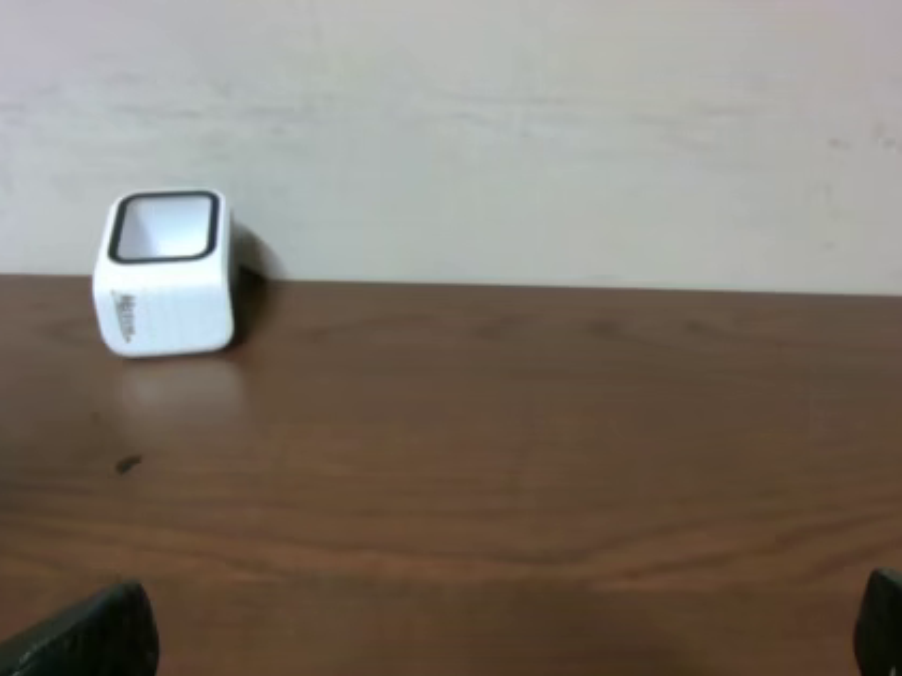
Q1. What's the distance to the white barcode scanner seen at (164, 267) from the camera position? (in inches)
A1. 18.5in.

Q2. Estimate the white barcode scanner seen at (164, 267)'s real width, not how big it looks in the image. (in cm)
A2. About 8.9cm.

